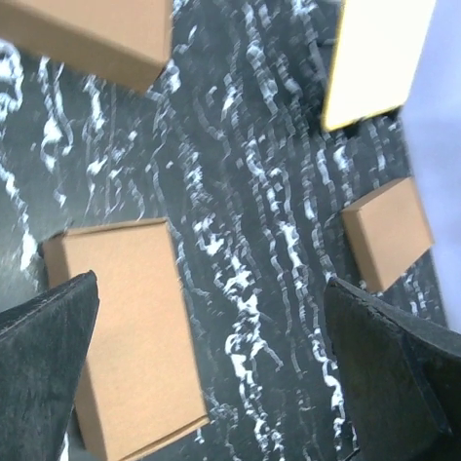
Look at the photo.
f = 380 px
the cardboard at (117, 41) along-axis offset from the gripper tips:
27 cm
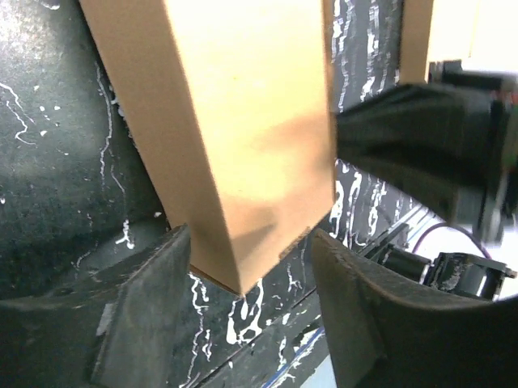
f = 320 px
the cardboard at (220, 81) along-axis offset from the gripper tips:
2 cm
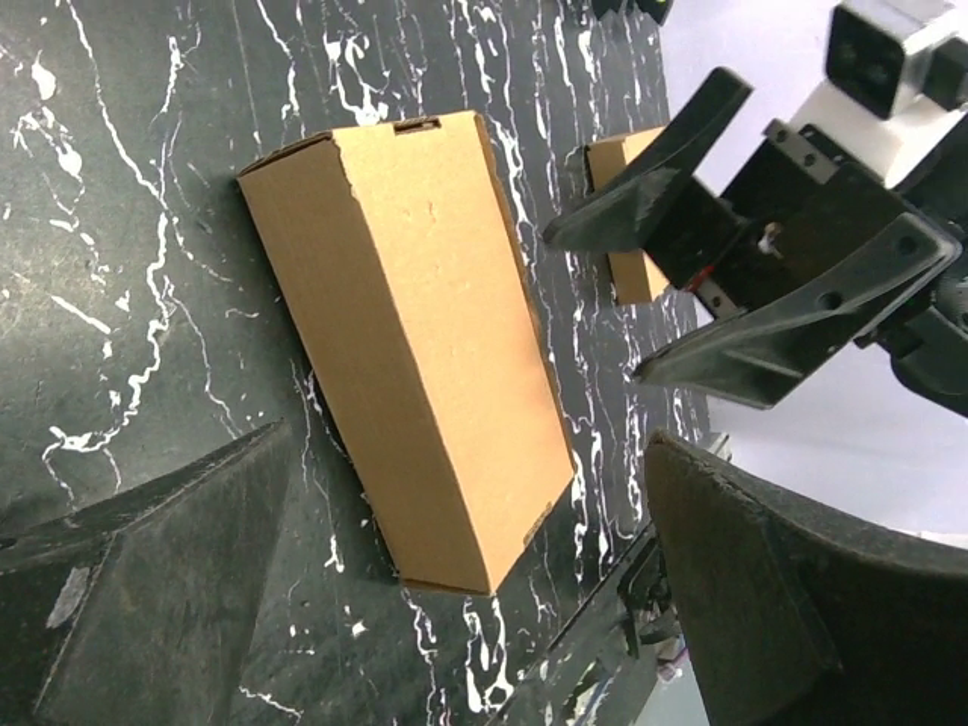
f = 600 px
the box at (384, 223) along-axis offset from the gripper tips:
8 cm
